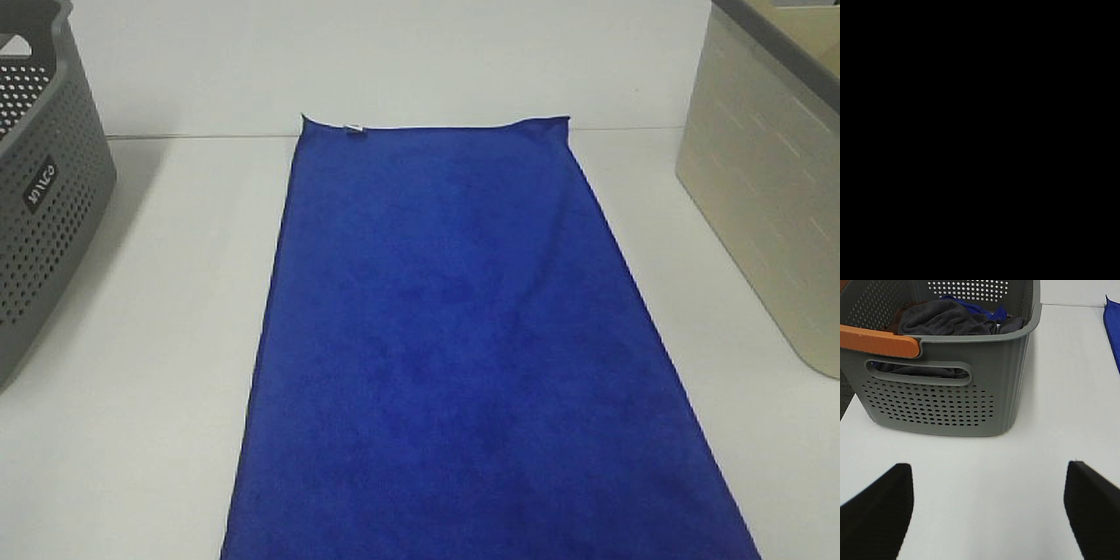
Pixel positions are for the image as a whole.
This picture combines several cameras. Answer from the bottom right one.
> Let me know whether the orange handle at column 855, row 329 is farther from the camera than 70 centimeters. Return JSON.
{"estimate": false}
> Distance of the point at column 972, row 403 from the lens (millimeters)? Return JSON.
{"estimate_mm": 366}
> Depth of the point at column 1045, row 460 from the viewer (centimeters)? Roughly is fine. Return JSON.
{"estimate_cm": 41}
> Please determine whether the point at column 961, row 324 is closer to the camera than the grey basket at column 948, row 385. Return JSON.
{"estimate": false}
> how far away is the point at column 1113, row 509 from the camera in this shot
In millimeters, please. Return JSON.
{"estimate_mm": 82}
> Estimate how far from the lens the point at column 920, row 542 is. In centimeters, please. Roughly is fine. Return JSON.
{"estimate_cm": 35}
